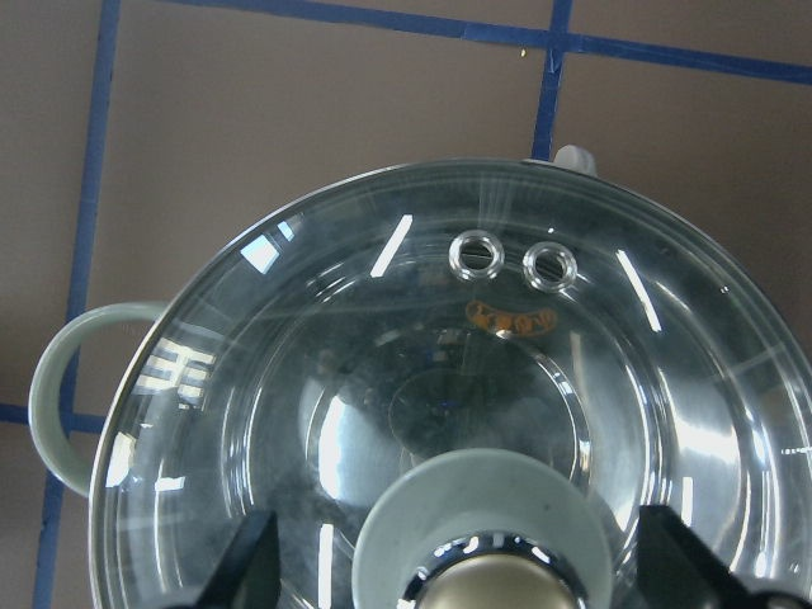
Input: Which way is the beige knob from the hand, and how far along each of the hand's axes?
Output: Right by 0.007 meters / down by 0.004 meters / back by 0.021 meters
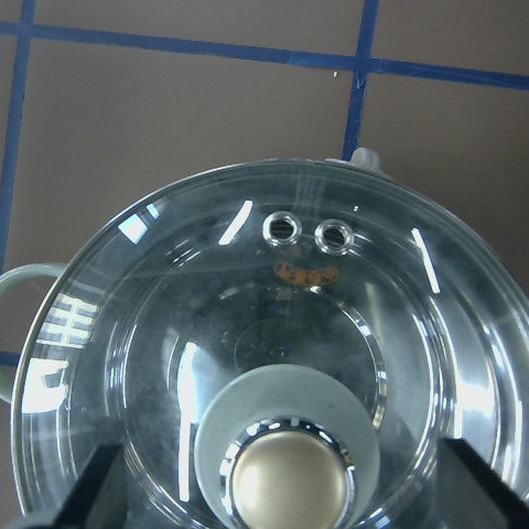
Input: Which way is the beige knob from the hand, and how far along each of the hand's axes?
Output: Right by 0.003 meters / down by 0.007 meters / back by 0.005 meters
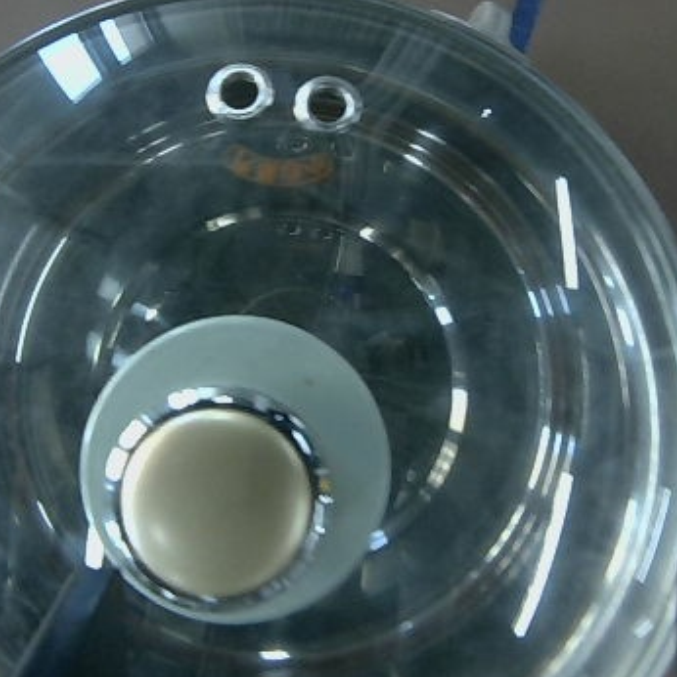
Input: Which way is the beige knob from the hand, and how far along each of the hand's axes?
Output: Left by 0.032 meters / up by 0.016 meters / forward by 0.004 meters
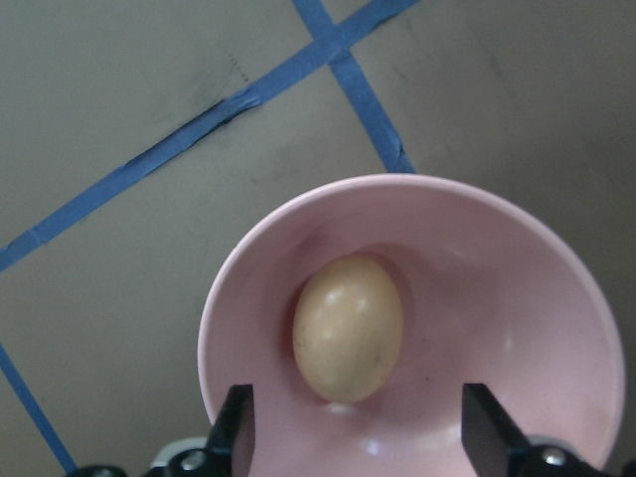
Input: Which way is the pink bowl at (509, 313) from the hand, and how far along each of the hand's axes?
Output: Right by 0.058 meters / up by 0.029 meters / forward by 0.014 meters
